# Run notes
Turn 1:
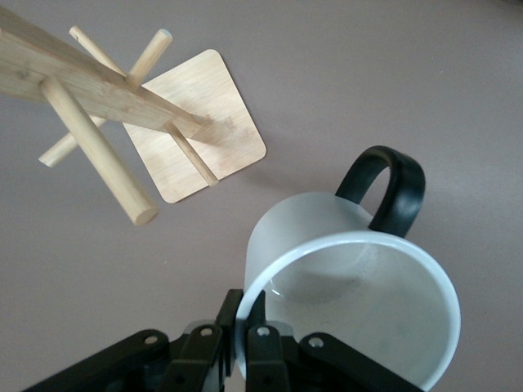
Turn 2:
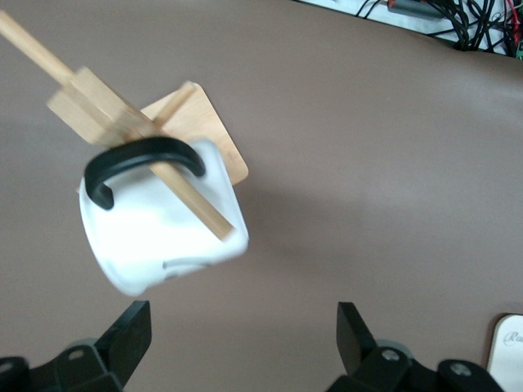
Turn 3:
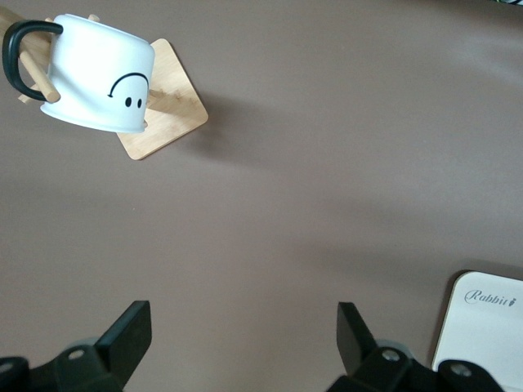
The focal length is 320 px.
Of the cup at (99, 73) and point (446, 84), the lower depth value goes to the cup at (99, 73).
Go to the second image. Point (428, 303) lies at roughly 554 mm from the camera.
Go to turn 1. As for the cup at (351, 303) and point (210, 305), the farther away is point (210, 305).
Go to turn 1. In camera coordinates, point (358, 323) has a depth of 183 mm.
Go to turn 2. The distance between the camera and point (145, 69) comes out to 464 mm.
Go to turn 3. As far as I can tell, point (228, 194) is 574 mm from the camera.
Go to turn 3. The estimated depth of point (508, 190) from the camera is 546 mm.
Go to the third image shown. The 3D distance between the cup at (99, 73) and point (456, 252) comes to 602 mm.
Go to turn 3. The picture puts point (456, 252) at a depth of 562 mm.
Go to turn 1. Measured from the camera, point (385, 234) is 120 mm away.
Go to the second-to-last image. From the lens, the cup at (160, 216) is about 186 mm away.
